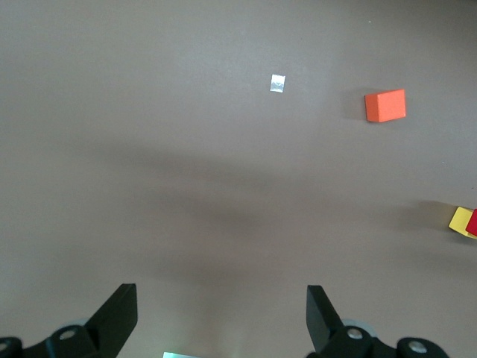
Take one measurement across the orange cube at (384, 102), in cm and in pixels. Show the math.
Actual size ~ 5.1 cm
Edges: (383, 92), (387, 120)
Size in pixels = sqrt((387 - 383)**2 + (120 - 92)**2) = 28 px
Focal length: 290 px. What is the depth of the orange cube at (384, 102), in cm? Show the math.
Distance from the camera = focal length * actual size / size in pixels = 290 * 5.1 / 28 = 52.8 cm
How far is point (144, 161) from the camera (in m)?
0.556
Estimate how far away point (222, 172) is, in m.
0.569
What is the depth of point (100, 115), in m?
0.530
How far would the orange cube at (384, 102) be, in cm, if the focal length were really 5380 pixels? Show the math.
Distance from the camera = focal length * actual size / size in pixels = 5380 * 5.1 / 28 = 979.9 cm
